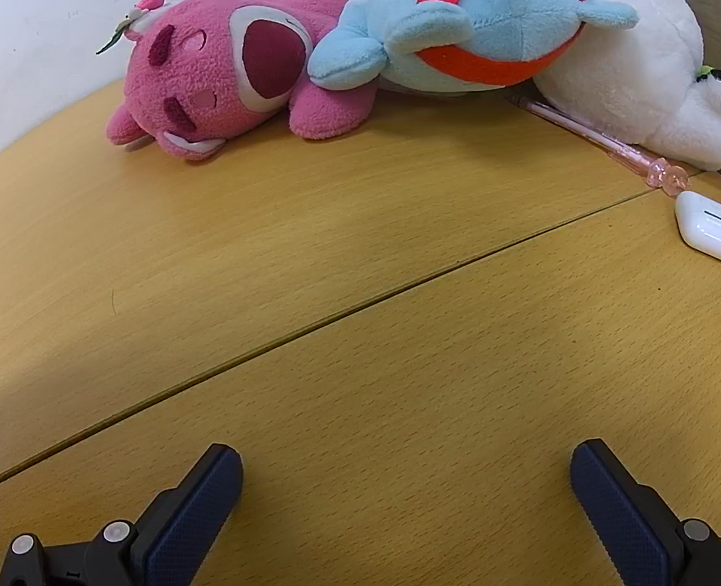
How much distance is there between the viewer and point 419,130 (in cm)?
24.2

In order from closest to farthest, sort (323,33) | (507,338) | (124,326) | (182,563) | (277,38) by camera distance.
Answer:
(182,563)
(507,338)
(124,326)
(277,38)
(323,33)

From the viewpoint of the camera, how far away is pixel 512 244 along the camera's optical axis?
0.167m

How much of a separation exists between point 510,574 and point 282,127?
11.25 inches

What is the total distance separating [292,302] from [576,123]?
22.7 centimetres

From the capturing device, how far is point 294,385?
0.130 meters

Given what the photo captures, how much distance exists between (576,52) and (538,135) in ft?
0.225

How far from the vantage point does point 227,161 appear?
0.242 m

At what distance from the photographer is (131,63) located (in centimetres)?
20.3

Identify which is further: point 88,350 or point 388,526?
point 88,350

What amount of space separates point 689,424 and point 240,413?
159 mm

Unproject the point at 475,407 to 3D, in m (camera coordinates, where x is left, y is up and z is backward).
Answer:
(-0.036, -0.036, -0.118)

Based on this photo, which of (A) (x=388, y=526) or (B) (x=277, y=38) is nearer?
(A) (x=388, y=526)

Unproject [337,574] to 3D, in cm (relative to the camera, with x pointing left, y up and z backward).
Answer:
(0.8, -7.6, -8.9)

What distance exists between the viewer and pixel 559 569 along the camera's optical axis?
80 mm

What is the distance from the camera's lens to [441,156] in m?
0.218

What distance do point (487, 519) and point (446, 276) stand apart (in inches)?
3.67

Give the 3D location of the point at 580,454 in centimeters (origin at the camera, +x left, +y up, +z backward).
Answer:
(-6.1, -4.4, -9.1)

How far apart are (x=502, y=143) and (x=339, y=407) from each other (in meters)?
0.192

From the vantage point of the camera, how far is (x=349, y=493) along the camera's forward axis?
0.343 feet

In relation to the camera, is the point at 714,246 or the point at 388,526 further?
the point at 714,246

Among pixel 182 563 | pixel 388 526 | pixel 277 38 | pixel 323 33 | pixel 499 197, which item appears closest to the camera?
pixel 182 563

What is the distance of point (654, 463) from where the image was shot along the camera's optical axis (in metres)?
0.094
